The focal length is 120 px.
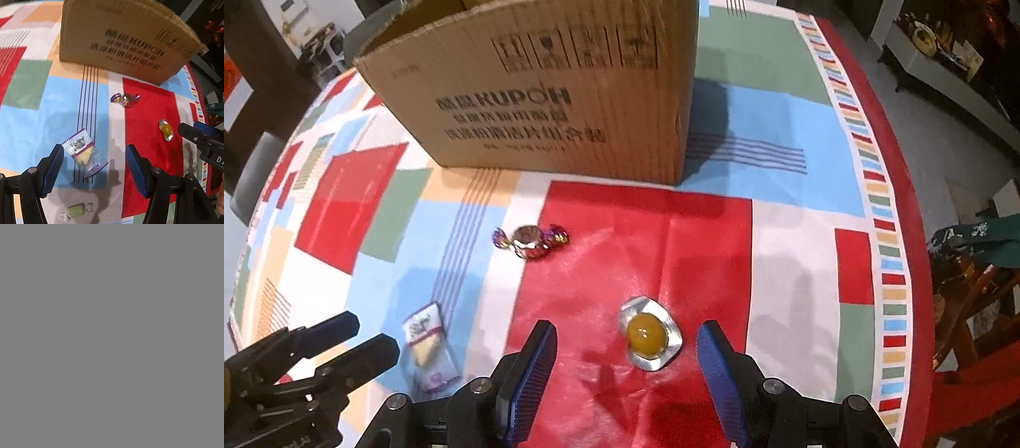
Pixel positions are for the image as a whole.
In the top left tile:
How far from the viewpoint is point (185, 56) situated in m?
0.176

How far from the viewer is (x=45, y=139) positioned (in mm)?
152

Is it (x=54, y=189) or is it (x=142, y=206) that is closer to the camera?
(x=54, y=189)

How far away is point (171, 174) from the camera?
21.0 centimetres

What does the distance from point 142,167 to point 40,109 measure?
0.161 meters

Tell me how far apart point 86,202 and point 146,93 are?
0.768 feet

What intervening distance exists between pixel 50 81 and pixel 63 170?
14.4 centimetres

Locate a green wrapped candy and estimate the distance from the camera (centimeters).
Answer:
(76, 211), 12.2 centimeters

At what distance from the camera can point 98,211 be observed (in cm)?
14.0

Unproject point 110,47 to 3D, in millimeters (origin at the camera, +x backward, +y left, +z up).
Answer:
(-179, -1, 104)

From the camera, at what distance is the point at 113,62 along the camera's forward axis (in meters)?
0.213

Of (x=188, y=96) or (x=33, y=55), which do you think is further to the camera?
(x=188, y=96)

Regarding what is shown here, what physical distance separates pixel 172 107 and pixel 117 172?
0.660 feet

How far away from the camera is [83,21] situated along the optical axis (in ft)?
0.427

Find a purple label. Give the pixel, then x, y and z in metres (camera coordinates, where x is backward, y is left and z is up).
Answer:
(83, 152), at (-0.157, 0.038, -0.055)

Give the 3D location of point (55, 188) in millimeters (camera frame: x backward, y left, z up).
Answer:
(-133, 74, -107)

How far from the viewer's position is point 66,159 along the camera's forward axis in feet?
0.508

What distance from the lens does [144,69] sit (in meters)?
0.226
